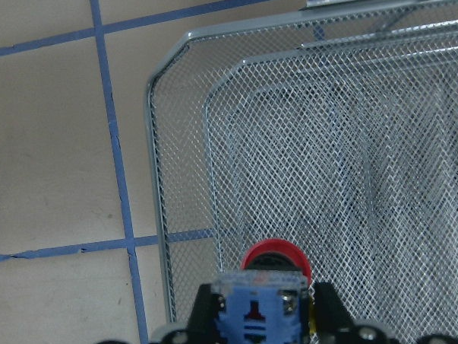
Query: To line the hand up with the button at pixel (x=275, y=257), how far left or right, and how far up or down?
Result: Right by 0.8 cm / up by 1.2 cm
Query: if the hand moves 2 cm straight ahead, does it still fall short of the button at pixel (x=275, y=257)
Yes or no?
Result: Yes
